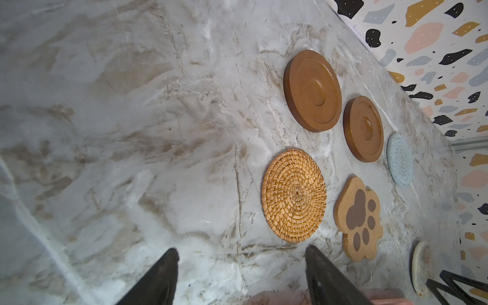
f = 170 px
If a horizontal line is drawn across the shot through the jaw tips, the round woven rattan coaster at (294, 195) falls above it.
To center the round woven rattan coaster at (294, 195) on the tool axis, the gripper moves 66mm right and 45mm down.
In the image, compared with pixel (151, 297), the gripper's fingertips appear higher.
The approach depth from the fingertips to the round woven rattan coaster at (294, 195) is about 106mm.
